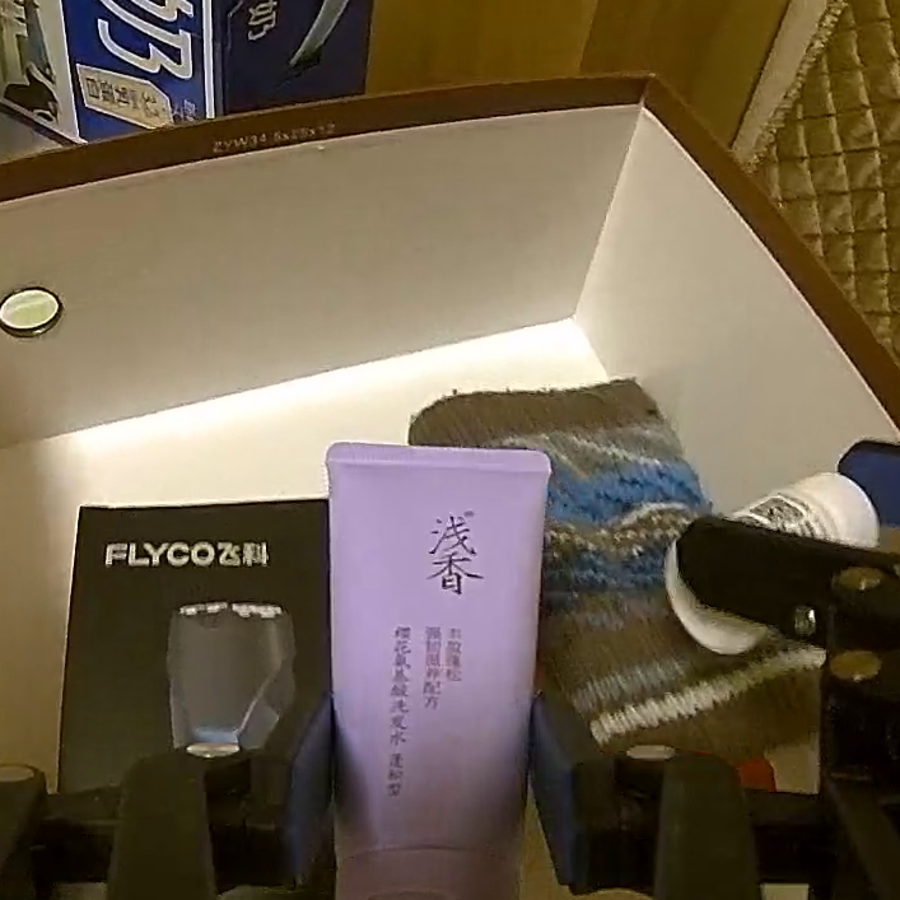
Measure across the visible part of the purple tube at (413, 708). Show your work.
Physical size ≈ 3.0 cm
Opposite edges: (334, 705), (530, 713)
Apparent size = sqrt((530 - 334)^2 + (713 - 705)^2) = 196 px
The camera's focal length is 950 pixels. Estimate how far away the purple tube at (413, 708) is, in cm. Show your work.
Distance = focal length * physical size / apparent size = 950 * 3.0 / 196 = 14.5 cm
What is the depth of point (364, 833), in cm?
14.1
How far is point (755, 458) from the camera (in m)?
0.28
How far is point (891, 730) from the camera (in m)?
0.10
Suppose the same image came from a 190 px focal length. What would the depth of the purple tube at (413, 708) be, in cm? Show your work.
Distance = focal length * physical size / apparent size = 190 * 3.0 / 196 = 2.9 cm
